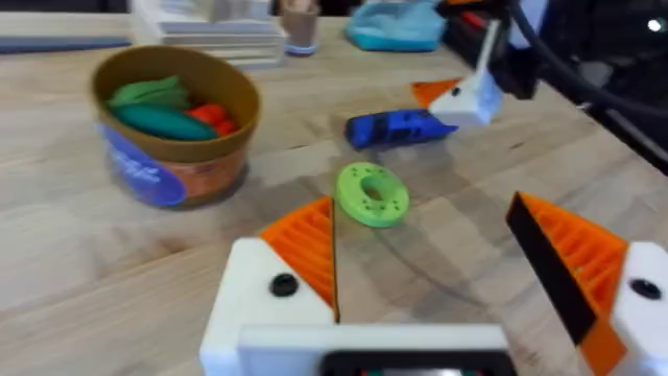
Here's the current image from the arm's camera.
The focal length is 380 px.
The width of the lime-green disc at pixel (372, 192) is nine centimetres.
The distance between the camera and the lime-green disc at pixel (372, 192) comes out to forty-seven centimetres.
The z-distance from the camera to the orange-brown bucket at pixel (174, 172) is thirty-two centimetres.
